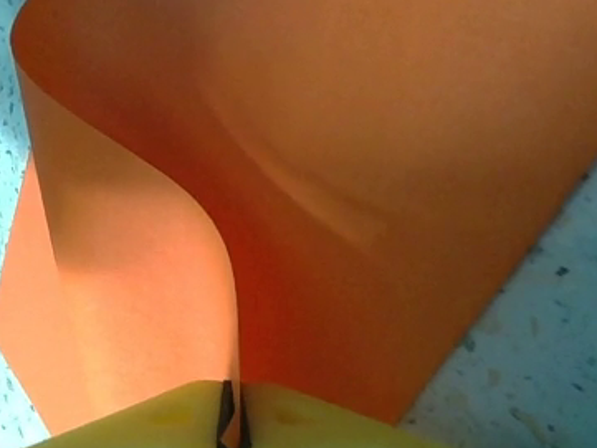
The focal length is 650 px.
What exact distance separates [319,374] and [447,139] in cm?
4.0

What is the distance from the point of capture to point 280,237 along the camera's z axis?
0.315ft

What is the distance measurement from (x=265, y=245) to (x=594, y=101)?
4.9 centimetres

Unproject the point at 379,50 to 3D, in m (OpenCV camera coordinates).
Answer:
(0.010, -0.022, 0.081)

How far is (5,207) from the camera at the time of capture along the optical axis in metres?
0.15

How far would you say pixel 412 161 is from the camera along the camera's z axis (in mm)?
81

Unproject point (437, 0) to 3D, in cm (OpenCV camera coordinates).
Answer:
(1.6, -2.6, 7.5)

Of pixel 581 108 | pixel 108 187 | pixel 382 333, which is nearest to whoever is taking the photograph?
pixel 581 108

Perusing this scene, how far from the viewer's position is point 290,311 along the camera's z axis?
3.86 inches

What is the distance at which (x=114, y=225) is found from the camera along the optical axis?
0.12 m

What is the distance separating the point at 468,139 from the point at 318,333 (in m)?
0.04

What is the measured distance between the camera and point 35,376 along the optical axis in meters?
0.16

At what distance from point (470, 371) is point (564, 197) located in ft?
0.08

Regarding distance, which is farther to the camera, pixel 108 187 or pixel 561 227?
pixel 108 187

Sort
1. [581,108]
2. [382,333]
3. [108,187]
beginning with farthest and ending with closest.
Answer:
[108,187], [382,333], [581,108]

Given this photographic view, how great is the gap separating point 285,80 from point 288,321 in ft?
0.12

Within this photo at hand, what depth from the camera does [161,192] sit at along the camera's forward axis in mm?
106

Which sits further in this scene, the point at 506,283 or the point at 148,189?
the point at 148,189

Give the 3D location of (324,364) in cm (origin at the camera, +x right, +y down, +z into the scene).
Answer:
(0.4, 2.0, 9.6)

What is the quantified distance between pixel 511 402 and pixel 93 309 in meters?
0.08

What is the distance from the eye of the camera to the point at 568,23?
0.223 feet

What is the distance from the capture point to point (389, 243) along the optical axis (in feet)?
0.28
